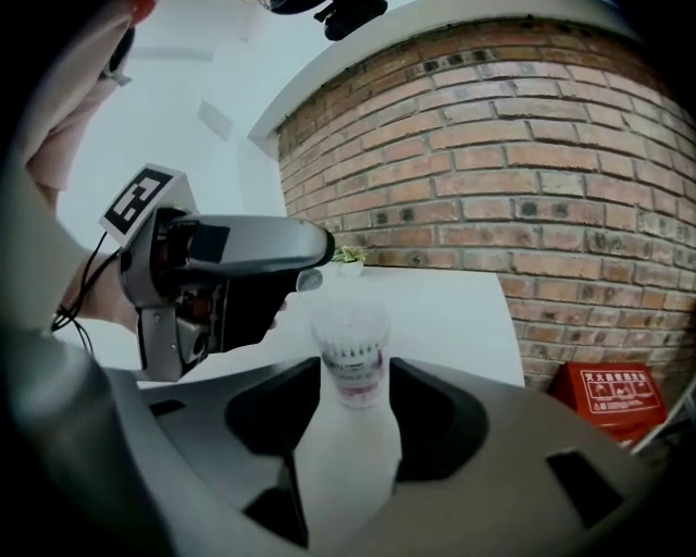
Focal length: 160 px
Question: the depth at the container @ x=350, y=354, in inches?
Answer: 3.5 in

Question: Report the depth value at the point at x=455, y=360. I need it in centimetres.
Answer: 14.2 cm

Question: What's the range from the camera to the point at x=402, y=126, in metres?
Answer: 0.330 m

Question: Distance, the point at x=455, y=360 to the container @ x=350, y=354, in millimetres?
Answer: 126 mm

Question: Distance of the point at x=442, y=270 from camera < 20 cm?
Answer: Nope

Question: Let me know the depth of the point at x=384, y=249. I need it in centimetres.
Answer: 48.2 cm

